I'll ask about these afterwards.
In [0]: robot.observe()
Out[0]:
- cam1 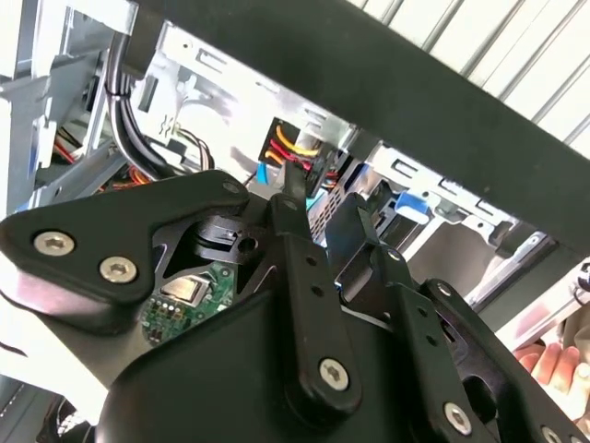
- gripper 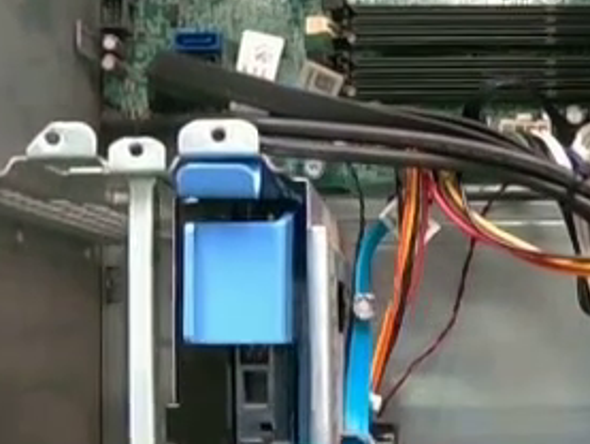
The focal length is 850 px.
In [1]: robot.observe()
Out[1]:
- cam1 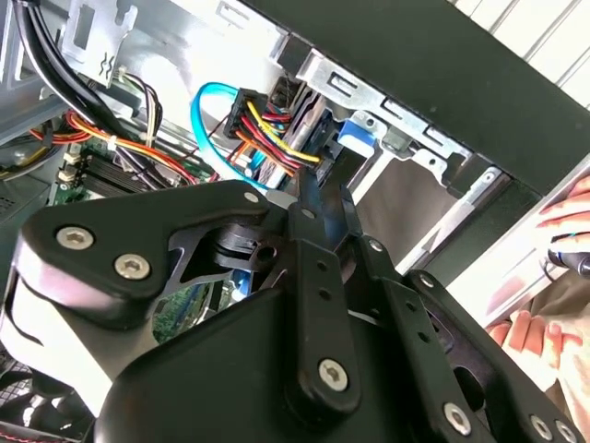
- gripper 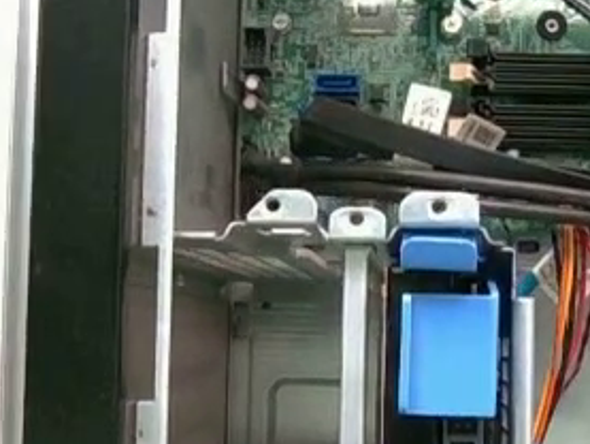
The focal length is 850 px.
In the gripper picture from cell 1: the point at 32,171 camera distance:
18 centimeters
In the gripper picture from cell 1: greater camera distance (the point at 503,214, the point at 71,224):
The point at 503,214
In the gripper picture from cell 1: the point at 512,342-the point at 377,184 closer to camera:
The point at 512,342
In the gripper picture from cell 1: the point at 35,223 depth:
18 centimeters
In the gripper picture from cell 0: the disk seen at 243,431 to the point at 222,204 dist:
5 centimeters
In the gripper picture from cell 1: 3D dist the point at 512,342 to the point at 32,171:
11 centimeters
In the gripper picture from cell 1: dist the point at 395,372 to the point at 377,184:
9 centimeters
